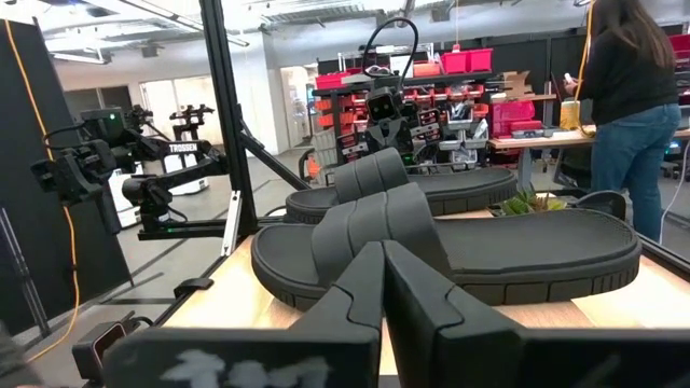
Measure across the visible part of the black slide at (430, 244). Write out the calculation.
Actual span ≈ 29.0 cm
Opposite edges: (251, 248), (638, 240)
Apparent span = √((638 − 251)² + (248 − 240)²) = 387 px
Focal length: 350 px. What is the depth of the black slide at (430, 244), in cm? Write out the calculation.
Distance from the camera = focal length × actual span ÷ apparent span = 350 × 29.0 ÷ 387 = 26.2 cm
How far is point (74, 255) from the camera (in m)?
2.158
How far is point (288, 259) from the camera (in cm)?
27.4
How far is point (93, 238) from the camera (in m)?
2.279
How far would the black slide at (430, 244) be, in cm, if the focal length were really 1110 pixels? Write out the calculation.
Distance from the camera = focal length × actual span ÷ apparent span = 1110 × 29.0 ÷ 387 = 83.2 cm
